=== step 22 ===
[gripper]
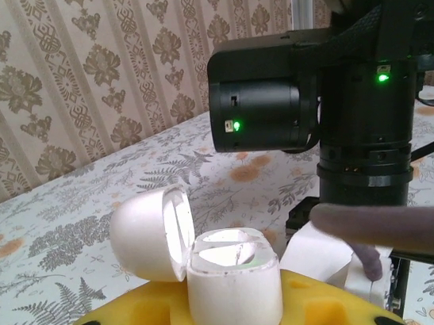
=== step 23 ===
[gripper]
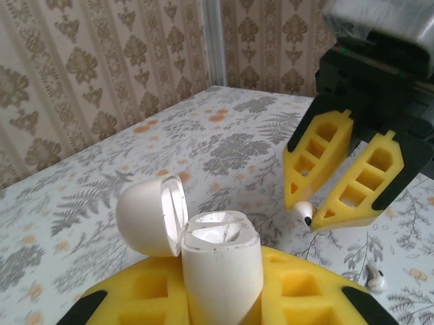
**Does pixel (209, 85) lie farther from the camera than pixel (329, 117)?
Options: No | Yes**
Yes

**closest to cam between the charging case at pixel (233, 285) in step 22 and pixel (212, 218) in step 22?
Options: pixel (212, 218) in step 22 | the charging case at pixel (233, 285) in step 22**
the charging case at pixel (233, 285) in step 22

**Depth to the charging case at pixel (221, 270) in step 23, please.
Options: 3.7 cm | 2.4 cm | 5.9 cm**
5.9 cm

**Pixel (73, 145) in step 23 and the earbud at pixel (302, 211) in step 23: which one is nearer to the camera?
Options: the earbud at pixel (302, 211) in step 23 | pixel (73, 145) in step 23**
the earbud at pixel (302, 211) in step 23

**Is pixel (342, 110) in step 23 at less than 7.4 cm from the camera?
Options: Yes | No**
No

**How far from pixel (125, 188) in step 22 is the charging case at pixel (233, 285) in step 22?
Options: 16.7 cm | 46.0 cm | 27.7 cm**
46.0 cm

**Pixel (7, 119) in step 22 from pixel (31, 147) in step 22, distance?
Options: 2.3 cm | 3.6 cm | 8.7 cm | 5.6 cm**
5.6 cm

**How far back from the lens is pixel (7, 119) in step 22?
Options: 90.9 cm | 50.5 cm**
50.5 cm

